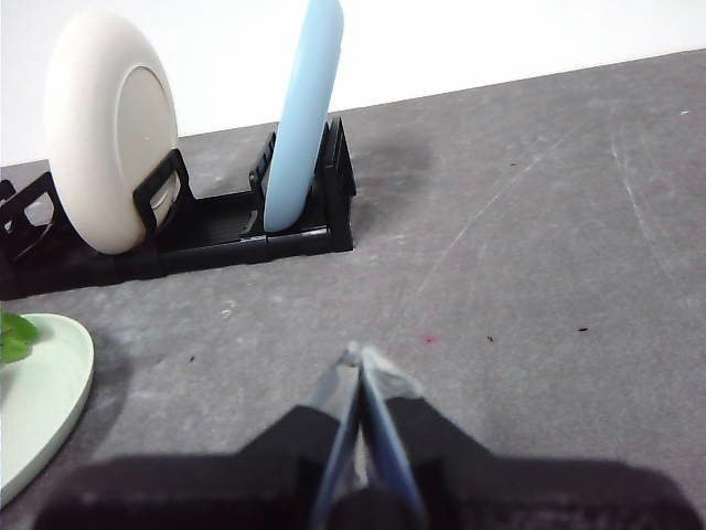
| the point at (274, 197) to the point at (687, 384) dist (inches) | 11.2 |
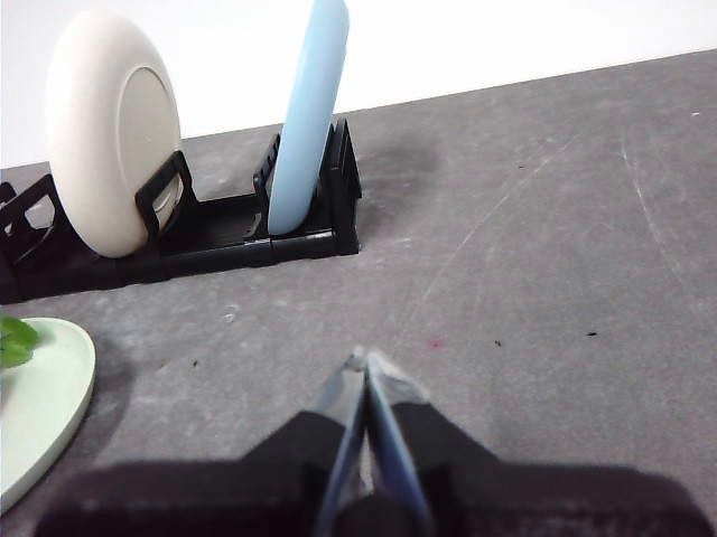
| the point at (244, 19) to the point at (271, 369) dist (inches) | 21.9 |
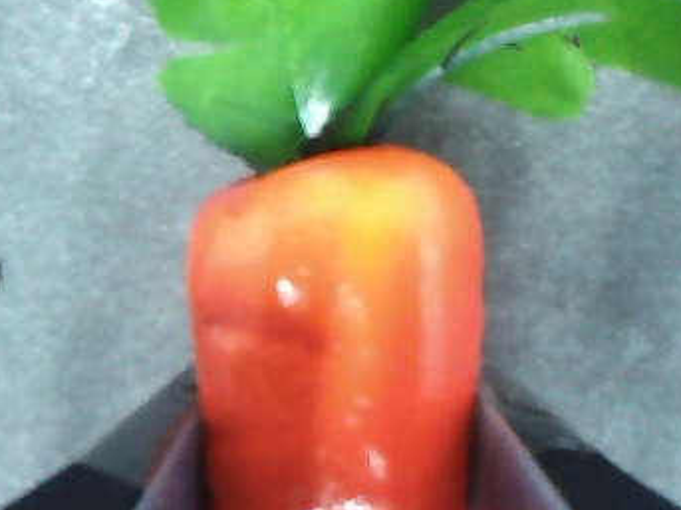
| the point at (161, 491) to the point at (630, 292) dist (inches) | 3.2 |
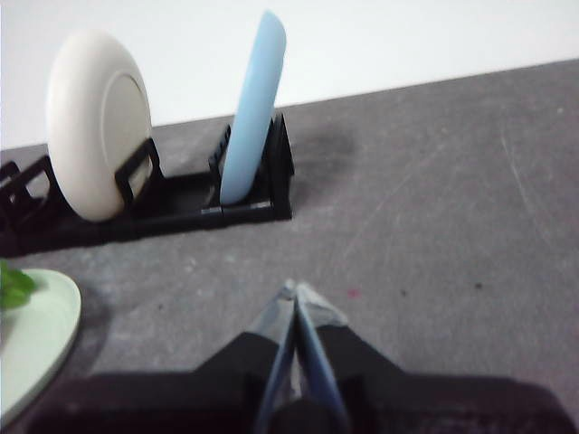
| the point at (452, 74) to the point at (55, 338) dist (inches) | 27.8 |
